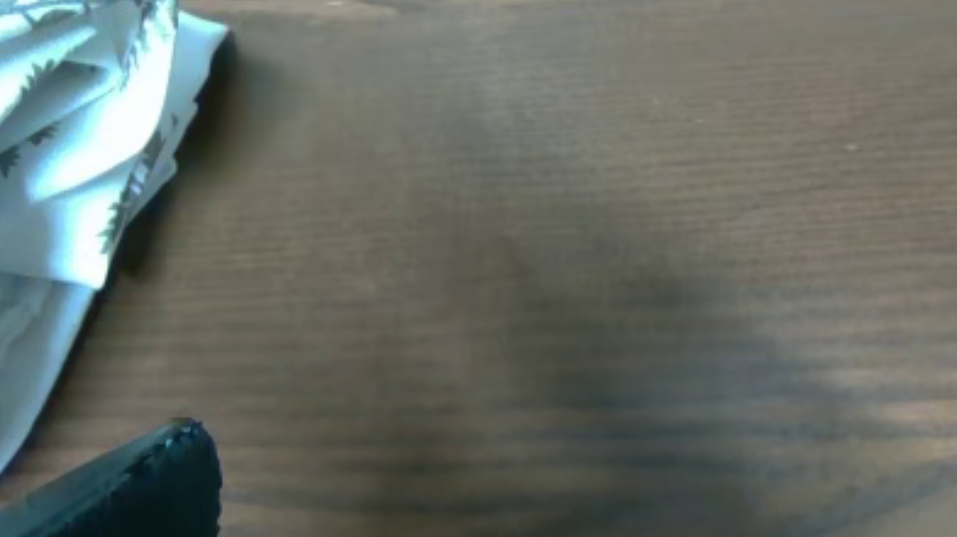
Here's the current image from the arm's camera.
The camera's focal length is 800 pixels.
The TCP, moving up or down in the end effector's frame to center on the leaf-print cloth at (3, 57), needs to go 2.5 cm up.
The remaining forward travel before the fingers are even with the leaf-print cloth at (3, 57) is 8.4 cm.
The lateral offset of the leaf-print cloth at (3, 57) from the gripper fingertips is 11.7 cm left.
